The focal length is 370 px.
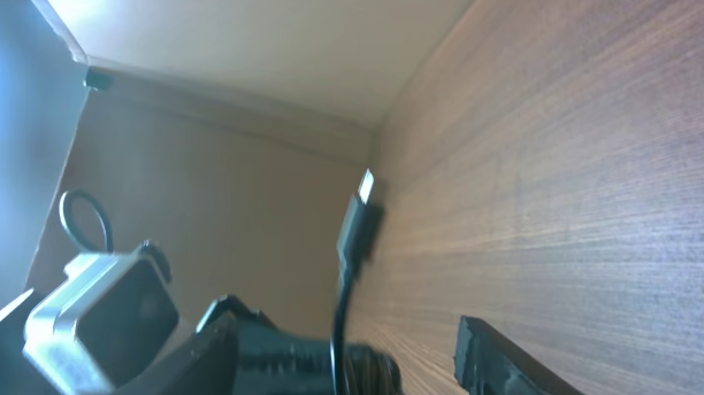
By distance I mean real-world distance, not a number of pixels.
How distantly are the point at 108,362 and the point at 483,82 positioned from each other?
0.471 metres

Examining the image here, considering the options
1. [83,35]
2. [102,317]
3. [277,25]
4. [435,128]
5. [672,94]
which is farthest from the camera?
[83,35]

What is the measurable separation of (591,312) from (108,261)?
285mm

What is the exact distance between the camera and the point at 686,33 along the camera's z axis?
0.227m

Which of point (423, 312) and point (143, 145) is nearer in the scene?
point (423, 312)

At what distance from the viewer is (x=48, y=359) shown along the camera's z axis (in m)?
0.141

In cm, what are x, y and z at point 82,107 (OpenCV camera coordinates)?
(-69.3, -23.2, 95.1)

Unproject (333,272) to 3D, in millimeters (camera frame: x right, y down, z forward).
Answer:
(-49, 194, 966)

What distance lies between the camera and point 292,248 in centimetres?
95.7

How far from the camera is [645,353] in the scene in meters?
0.210

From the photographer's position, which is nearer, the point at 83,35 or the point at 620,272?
the point at 620,272

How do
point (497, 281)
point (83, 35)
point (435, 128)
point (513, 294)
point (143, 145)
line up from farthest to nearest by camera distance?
point (143, 145) > point (83, 35) > point (435, 128) > point (497, 281) > point (513, 294)

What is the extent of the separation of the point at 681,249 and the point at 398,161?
57.2cm

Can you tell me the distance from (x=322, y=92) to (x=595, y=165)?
0.728 meters

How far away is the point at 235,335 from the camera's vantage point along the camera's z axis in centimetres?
9.2

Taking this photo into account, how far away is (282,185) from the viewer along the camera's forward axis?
3.225 ft

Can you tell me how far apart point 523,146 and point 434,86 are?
0.317 metres

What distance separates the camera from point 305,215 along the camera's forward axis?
3.211 ft

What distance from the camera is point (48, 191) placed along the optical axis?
3.002 feet

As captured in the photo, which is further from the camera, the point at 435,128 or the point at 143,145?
the point at 143,145

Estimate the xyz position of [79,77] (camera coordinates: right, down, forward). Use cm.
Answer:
(-69.3, -30.6, 94.2)

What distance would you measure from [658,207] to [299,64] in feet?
2.400

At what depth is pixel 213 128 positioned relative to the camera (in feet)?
3.211
